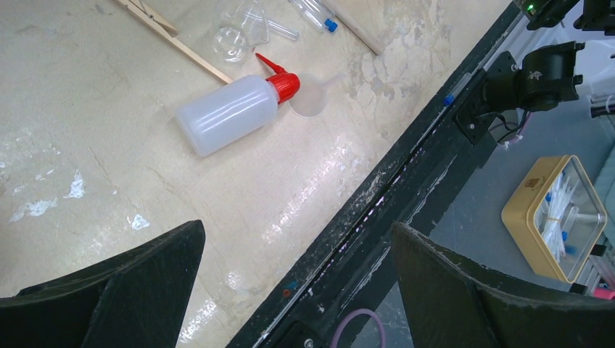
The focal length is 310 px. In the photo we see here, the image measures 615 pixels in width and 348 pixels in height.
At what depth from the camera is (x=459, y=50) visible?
556mm

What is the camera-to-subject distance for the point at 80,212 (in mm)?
325

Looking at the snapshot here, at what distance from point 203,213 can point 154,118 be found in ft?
0.402

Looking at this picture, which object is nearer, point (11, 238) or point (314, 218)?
point (11, 238)

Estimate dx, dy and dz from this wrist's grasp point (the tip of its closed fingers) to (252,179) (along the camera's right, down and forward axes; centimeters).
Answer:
(-6.9, -1.9, 25.2)

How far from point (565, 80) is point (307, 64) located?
362 mm

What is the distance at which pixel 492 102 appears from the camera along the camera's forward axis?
54.4cm

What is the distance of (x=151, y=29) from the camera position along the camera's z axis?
1.156 ft

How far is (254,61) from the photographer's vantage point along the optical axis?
40.2 cm

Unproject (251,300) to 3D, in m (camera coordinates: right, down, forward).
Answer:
(-0.077, 0.160, 0.400)

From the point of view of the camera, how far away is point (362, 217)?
470 mm

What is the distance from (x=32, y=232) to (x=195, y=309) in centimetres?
18.5

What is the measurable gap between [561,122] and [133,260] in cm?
84.6

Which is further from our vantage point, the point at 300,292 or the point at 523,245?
the point at 523,245

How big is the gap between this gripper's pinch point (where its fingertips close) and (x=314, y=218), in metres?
0.291

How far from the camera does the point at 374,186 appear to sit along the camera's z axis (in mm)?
480

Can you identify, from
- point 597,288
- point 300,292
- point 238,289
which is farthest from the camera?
point 597,288

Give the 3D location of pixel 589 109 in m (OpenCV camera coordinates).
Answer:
(0.646, -0.154, 0.720)

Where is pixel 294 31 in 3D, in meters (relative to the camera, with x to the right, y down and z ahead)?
(-0.024, -0.196, 0.425)

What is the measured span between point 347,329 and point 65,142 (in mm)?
419

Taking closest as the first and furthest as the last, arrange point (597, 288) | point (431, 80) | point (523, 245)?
point (431, 80), point (523, 245), point (597, 288)

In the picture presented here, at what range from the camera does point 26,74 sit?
0.307 meters

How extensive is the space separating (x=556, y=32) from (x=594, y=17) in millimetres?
523

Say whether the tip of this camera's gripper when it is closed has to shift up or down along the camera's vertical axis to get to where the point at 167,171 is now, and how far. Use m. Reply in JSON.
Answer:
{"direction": "up", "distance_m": 0.029}

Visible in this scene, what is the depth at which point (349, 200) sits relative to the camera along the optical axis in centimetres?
46.1

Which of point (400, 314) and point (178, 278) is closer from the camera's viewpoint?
point (178, 278)

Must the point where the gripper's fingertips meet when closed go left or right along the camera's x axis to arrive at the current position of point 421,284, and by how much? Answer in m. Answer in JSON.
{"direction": "right", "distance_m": 0.045}
